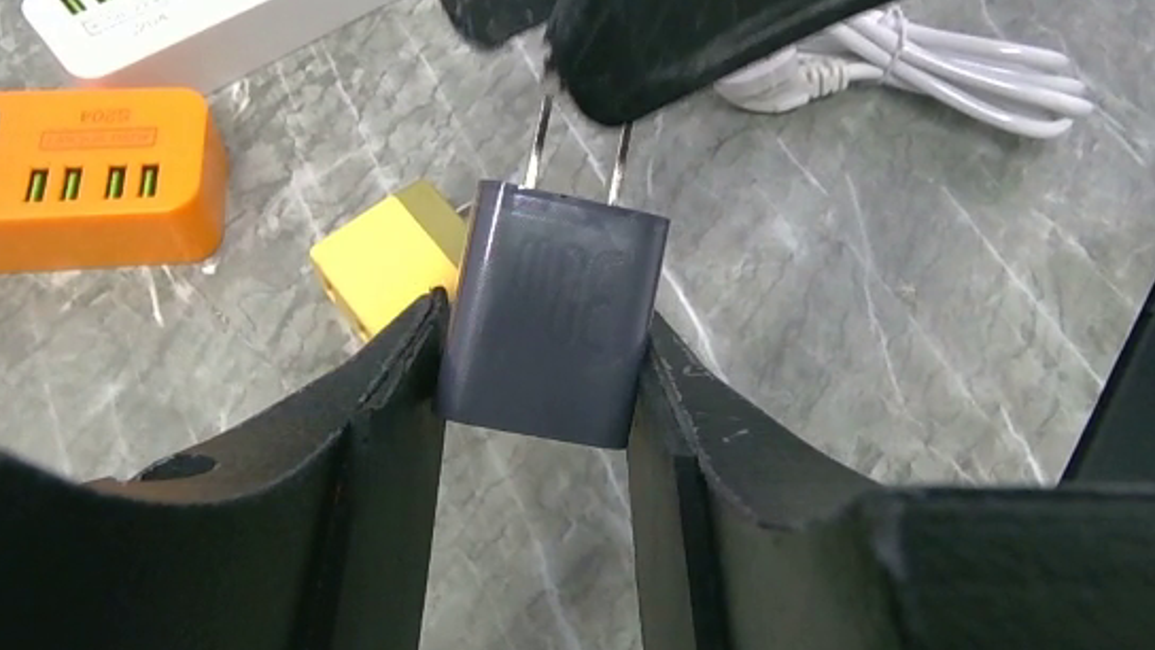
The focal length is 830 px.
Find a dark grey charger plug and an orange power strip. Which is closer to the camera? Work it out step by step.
Dark grey charger plug: pixel (546, 311), depth ≈ 11.4 cm
Orange power strip: pixel (58, 183), depth ≈ 24.7 cm
Depths: 11.4 < 24.7
Closer to the camera: dark grey charger plug
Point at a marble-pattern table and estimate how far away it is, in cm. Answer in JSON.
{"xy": [918, 258], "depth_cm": 31.4}
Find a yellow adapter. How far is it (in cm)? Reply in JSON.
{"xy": [391, 275], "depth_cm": 25.1}
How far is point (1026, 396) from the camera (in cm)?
28.9
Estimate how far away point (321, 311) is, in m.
0.27
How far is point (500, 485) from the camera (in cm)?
24.8
